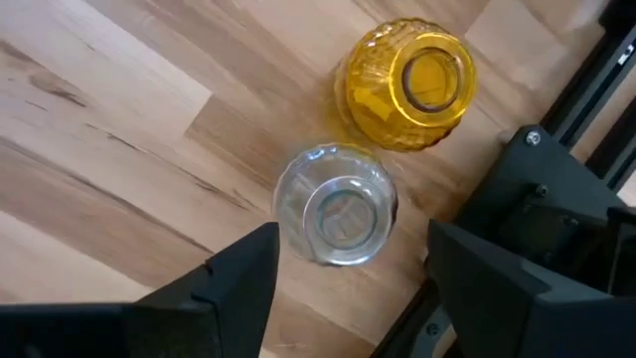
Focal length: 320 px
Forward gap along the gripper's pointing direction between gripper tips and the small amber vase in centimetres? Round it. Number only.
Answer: 4
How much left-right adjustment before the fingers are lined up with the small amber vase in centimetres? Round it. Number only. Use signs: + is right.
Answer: 2
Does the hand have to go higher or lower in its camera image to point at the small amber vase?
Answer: up
